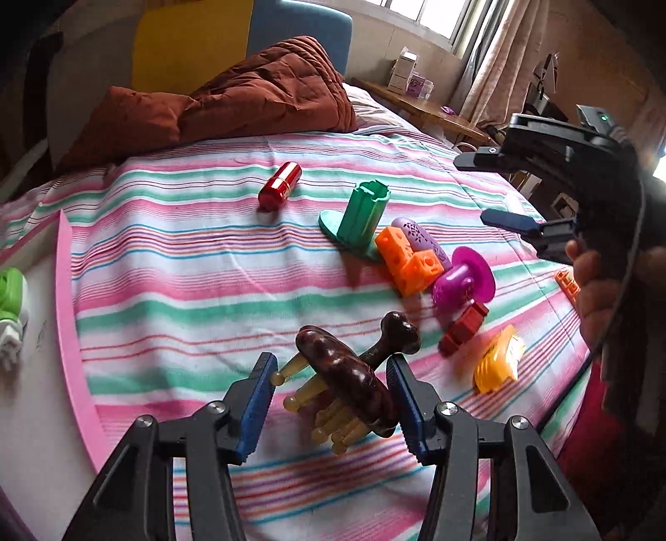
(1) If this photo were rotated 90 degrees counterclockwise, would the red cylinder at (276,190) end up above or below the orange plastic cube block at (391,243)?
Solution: Below.
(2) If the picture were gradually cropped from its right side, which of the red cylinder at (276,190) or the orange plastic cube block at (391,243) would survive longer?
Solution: The red cylinder.
